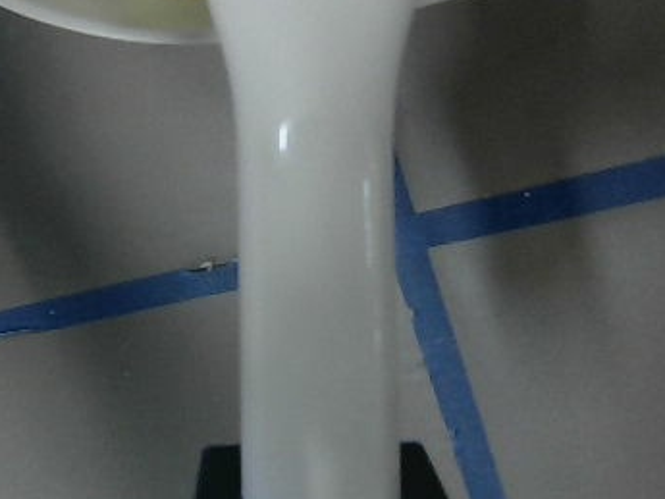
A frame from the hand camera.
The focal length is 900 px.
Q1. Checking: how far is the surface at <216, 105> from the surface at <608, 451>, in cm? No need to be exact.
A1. Approximately 14 cm.

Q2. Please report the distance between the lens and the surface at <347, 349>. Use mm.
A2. I'd estimate 124 mm.

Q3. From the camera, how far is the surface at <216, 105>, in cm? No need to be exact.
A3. 23 cm.

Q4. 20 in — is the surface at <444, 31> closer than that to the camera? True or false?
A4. True

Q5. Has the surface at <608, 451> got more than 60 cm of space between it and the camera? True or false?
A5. False

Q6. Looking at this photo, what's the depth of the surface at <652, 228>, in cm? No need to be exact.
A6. Roughly 22 cm from the viewpoint.

